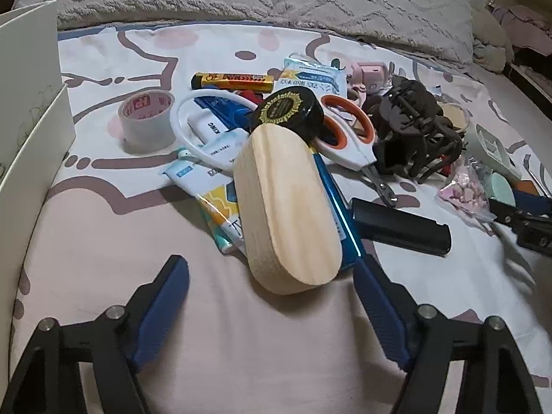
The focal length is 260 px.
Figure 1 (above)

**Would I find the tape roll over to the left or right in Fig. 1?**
left

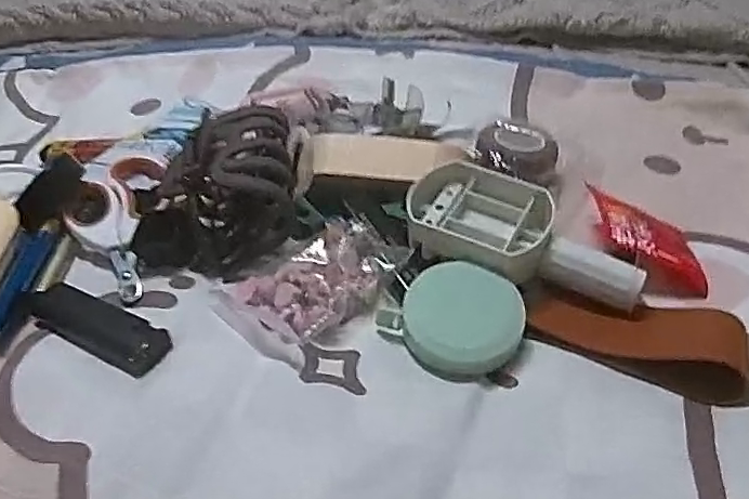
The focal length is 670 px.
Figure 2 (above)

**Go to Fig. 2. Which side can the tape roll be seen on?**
right

